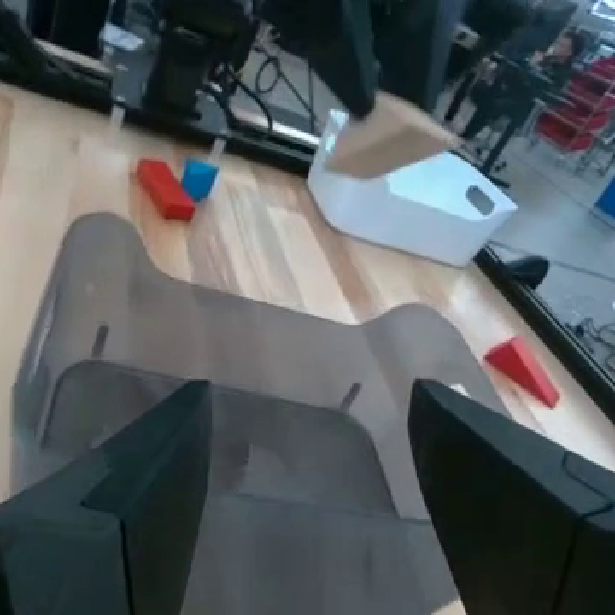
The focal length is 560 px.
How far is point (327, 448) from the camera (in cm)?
30.1
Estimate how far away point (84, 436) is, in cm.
24.7
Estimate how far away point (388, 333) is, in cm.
29.6
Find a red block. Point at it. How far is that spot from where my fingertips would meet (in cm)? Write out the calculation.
Where the fingertips would meet: at (314, 405), depth ≈ 10.9 cm
Red block: at (513, 359), depth ≈ 44.8 cm
Forward = object depth - fingertip depth = 44.8 - 10.9 = 33.9 cm
Right of the fingertips ≈ 19.5 cm
Down from the fingertips ≈ 2.1 cm
Straight-line distance = √(forward² + right² + down²) = √(33.9² + 19.5² + 2.1²) = 39.2 cm
